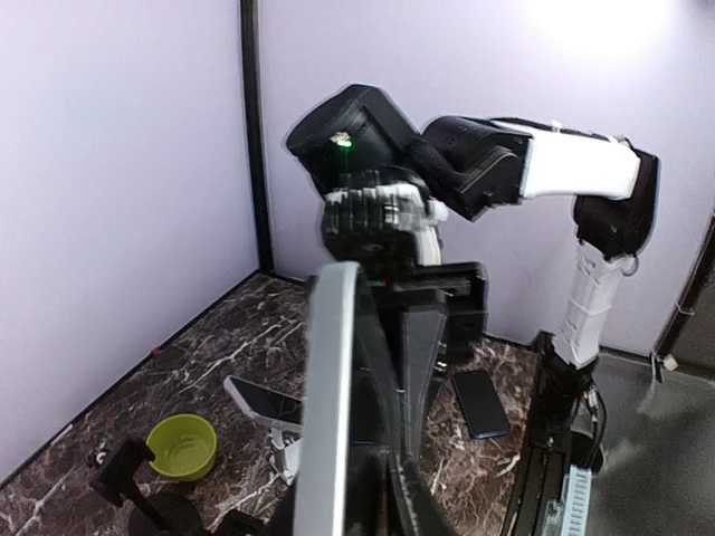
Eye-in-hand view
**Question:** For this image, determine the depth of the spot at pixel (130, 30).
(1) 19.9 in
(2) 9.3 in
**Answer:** 1

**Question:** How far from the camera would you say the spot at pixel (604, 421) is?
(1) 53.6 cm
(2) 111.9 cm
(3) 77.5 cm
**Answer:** 1

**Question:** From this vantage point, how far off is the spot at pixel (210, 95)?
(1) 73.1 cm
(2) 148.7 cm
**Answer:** 1

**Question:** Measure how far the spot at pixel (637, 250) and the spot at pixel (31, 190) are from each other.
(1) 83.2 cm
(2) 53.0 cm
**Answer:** 1

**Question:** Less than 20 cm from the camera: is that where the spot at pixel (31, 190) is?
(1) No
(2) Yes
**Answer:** 1

